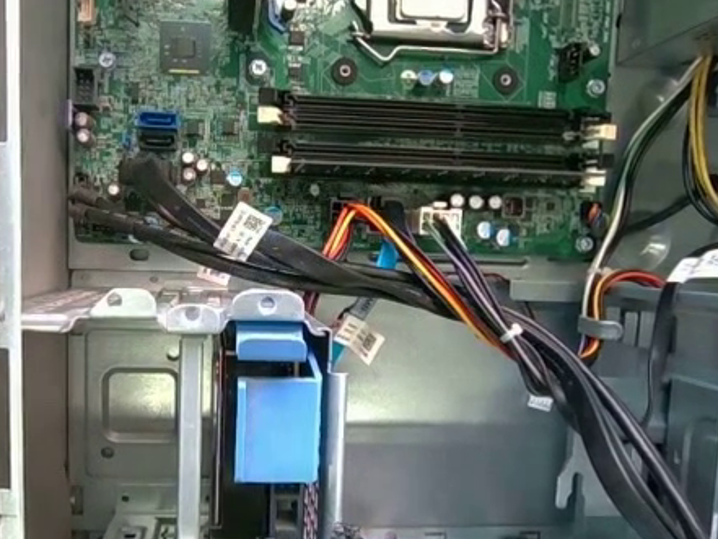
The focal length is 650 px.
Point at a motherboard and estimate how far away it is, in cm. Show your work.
Pixel: (315, 64)
Edges: (72, 82), (606, 88)
Size in pixels = √((606 - 72)² + (88 - 82)²) = 534 px
Real size ≈ 24.1 cm
Distance from the camera = focal length × real size / size in pixels = 650 × 24.1 / 534 = 29.3 cm
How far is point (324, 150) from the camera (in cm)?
28.0
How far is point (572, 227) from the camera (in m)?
0.304
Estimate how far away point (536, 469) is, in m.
0.333
